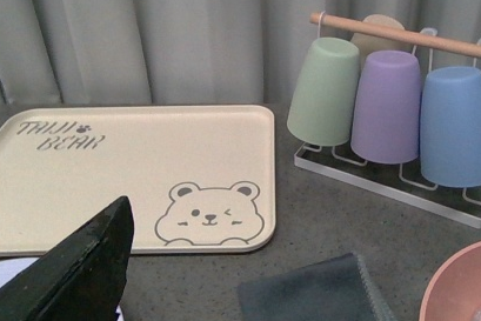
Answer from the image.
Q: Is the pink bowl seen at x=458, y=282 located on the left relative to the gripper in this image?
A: No.
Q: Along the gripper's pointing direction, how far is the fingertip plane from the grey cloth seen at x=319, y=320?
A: 176 mm.
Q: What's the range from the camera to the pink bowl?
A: 350 mm.
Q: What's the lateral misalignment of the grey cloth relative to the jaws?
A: 26 mm to the right.
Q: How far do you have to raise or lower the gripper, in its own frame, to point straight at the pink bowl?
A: 222 mm down.
